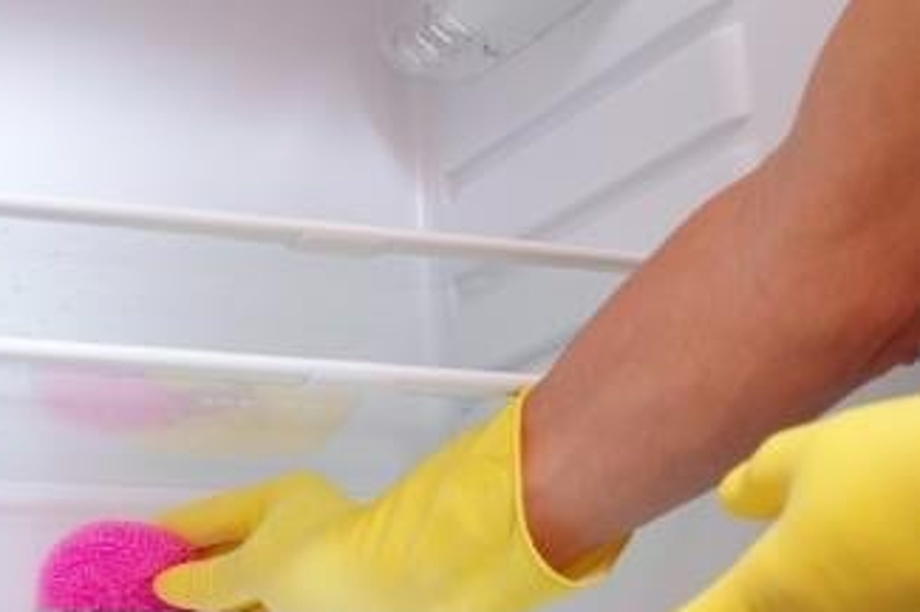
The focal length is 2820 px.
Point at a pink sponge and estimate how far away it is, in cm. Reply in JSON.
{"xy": [111, 568], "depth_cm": 155.3}
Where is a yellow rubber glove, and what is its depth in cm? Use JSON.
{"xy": [377, 539], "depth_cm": 142.9}
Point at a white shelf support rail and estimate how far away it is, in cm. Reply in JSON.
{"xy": [301, 233], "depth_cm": 145.5}
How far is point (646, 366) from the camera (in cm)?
132.5
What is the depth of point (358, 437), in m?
1.589
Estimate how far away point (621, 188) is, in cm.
164.5
